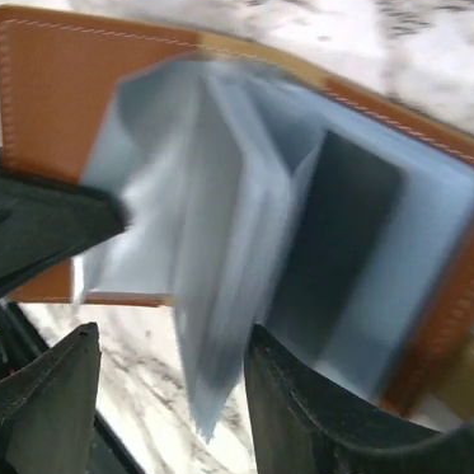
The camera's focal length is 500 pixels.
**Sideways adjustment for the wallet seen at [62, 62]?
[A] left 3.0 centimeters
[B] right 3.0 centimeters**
A

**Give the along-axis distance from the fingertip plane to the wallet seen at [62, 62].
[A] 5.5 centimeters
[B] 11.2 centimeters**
A

